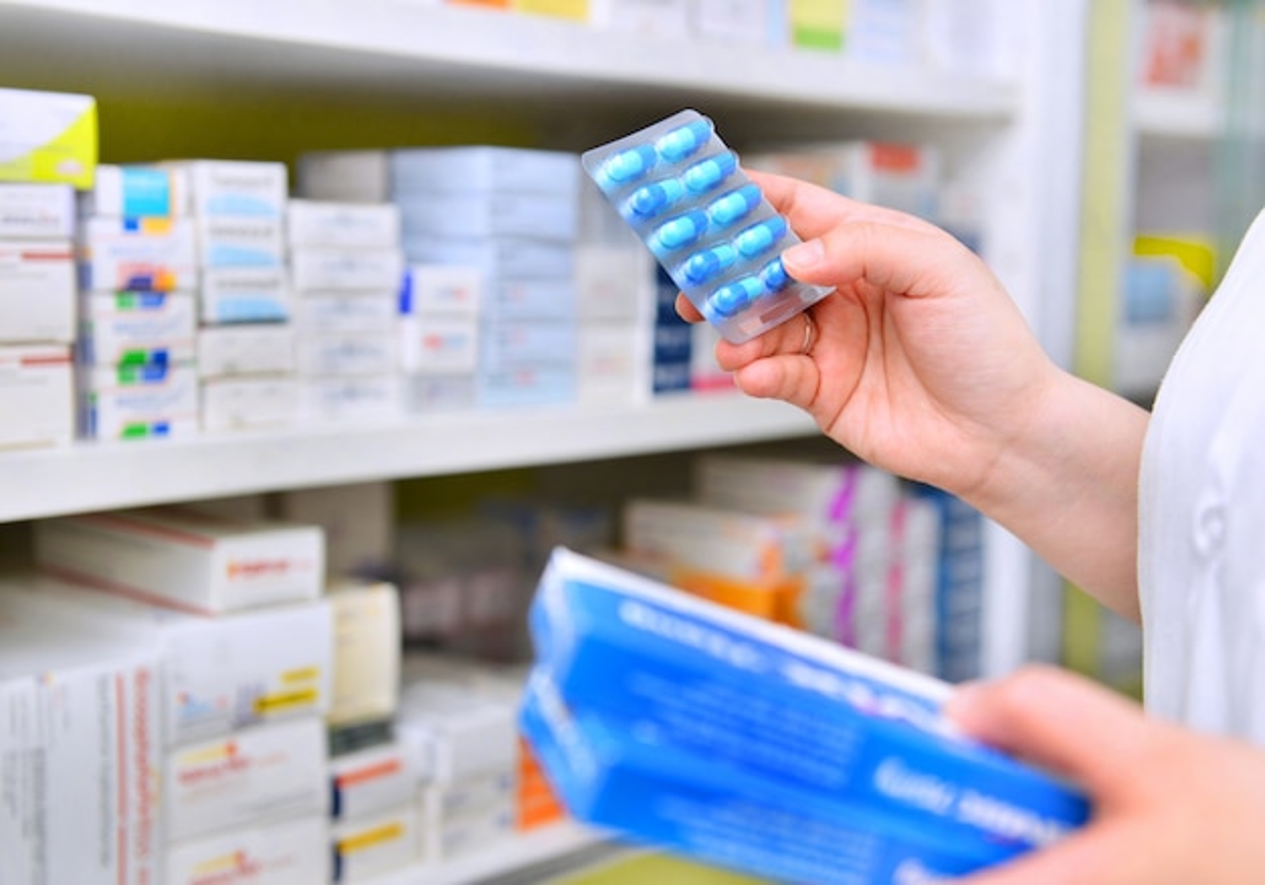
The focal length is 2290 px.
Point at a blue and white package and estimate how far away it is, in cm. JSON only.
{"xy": [785, 706], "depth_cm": 63.7}
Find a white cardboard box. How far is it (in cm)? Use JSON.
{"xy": [186, 558], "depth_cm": 110.1}
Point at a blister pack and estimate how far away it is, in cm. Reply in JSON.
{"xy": [704, 223], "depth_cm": 83.9}
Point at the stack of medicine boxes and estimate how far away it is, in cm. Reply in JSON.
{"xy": [490, 239], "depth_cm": 120.0}
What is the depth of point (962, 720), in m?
0.655
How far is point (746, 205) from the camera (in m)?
0.847
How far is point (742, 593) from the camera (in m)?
1.366
